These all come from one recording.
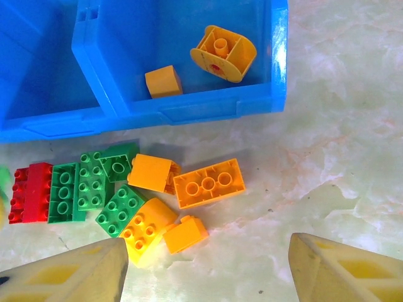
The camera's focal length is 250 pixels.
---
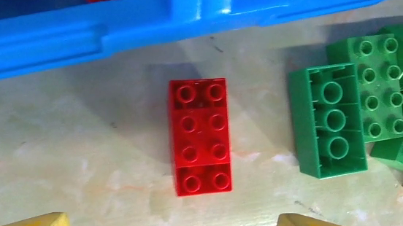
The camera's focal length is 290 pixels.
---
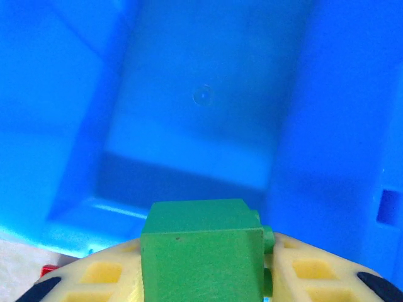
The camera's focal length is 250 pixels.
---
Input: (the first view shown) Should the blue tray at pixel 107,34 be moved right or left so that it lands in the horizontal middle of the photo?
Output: right
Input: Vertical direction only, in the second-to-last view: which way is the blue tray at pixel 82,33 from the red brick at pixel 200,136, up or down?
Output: up
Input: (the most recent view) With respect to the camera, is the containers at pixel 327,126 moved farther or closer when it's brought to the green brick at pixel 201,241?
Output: closer
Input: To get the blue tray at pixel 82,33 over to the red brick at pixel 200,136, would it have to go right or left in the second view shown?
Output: right
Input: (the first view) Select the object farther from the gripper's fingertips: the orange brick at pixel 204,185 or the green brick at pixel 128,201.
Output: the green brick
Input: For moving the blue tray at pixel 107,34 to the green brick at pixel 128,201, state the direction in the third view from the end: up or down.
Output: down
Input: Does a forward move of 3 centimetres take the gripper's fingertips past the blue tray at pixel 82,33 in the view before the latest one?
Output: no
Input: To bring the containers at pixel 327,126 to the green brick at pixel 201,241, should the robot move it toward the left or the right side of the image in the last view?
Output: left
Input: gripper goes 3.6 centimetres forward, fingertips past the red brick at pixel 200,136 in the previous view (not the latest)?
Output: no
